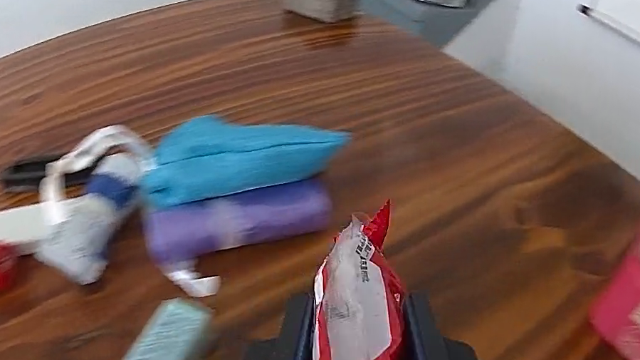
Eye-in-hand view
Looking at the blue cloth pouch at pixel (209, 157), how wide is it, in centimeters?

~3.8 centimeters

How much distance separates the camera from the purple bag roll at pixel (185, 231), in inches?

~9.5 inches

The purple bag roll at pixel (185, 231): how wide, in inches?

~1.2 inches

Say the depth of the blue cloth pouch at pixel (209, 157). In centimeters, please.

~24.1 centimeters

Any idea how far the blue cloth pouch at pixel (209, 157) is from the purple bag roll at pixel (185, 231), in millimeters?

~45 millimeters

